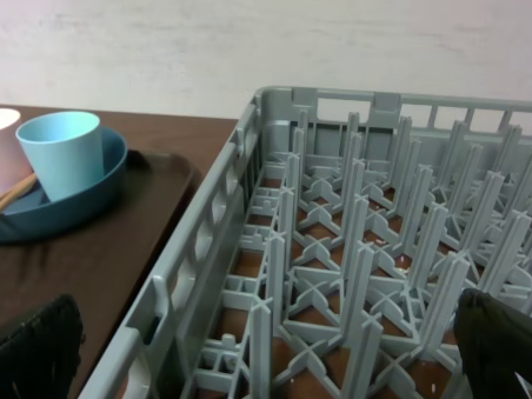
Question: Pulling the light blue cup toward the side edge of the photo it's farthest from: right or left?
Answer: Right.

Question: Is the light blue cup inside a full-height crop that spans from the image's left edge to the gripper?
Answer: Yes.

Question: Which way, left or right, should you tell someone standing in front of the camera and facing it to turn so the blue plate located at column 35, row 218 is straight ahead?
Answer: Right.

